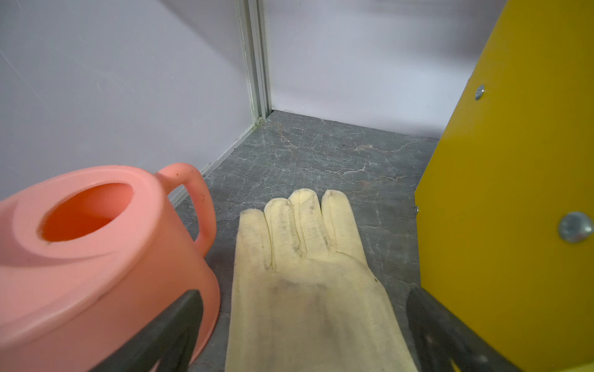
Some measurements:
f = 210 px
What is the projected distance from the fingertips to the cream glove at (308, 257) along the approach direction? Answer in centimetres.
9.4 centimetres more.
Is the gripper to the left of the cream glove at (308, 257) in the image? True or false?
True.
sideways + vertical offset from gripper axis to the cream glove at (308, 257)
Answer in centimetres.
Move the gripper 1.0 centimetres right and 6.8 centimetres down.
